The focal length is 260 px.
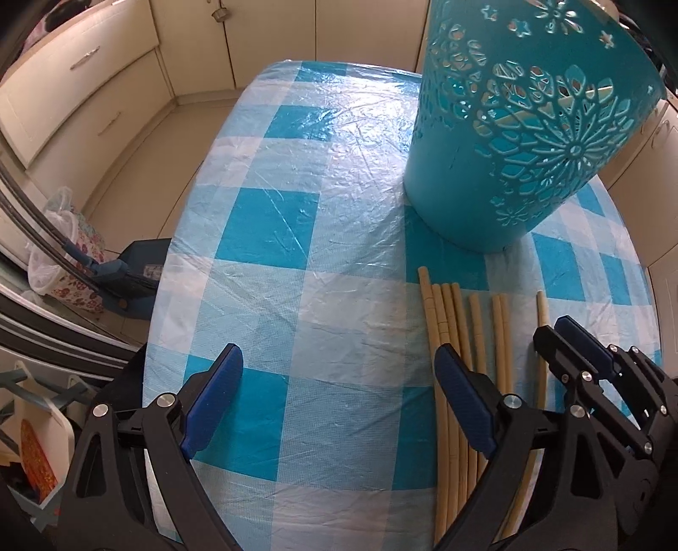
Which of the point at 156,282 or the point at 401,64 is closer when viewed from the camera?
the point at 156,282

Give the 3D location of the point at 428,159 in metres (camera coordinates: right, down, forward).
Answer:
(0.048, -0.062, 0.123)

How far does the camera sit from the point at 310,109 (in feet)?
0.665

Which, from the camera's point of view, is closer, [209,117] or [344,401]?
[344,401]

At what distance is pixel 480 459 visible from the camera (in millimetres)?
94

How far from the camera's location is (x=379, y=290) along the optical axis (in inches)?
5.38

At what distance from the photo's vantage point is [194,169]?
2.435ft

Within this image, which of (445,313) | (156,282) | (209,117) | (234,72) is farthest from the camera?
(209,117)

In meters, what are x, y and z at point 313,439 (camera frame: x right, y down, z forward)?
(-0.011, 0.076, 0.103)

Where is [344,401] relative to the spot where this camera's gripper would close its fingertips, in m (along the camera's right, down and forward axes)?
(0.004, 0.024, -0.018)

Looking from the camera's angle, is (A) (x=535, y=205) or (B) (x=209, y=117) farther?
(B) (x=209, y=117)

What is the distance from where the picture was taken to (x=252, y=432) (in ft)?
0.336

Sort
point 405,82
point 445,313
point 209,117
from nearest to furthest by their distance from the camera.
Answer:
point 445,313 < point 405,82 < point 209,117

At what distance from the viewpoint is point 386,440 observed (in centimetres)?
10.4

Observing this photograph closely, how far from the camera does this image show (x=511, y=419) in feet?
0.190

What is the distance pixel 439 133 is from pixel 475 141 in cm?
2.2

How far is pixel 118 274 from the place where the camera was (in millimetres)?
340

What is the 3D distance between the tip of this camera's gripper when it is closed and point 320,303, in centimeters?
2.2

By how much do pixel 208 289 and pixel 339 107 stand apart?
0.636 feet

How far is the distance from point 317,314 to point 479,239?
10.3 centimetres

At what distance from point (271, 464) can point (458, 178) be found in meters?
0.164

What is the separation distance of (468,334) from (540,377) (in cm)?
6.3

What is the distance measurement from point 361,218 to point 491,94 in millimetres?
104

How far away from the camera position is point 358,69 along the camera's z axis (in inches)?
9.48

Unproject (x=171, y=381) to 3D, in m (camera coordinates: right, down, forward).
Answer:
(-0.087, 0.056, 0.108)

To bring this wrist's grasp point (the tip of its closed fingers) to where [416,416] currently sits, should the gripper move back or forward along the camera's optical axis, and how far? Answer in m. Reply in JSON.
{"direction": "back", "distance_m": 0.021}

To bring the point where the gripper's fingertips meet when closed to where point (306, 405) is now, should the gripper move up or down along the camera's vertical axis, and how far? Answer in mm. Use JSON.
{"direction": "down", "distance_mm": 26}
